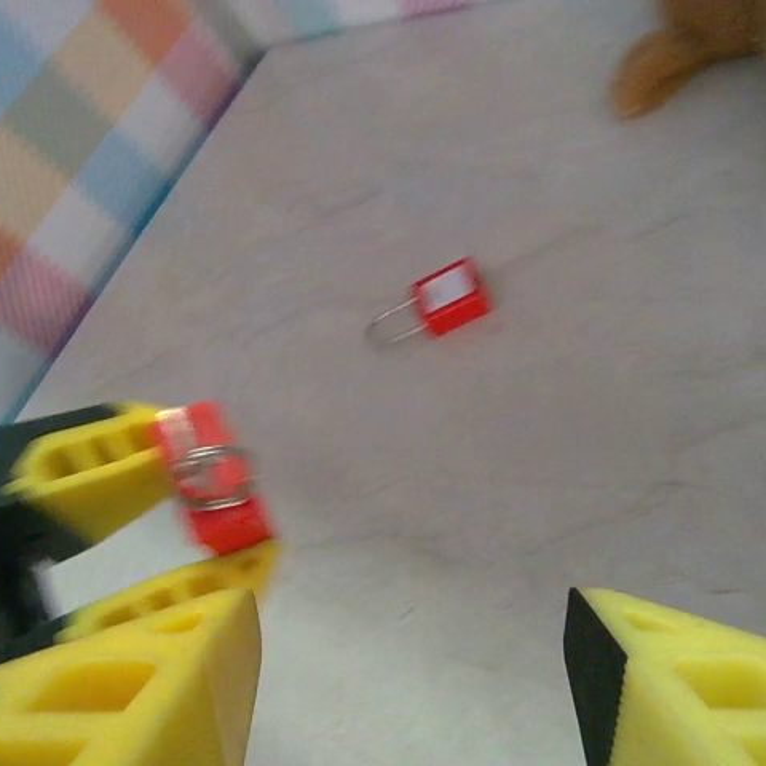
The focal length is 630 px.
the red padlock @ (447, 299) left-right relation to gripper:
Right
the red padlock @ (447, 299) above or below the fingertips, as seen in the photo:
Above
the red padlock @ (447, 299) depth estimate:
41.5 cm
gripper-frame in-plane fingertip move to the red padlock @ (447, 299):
Right by 2.7 cm, then down by 6.0 cm
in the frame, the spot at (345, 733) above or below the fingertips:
Below
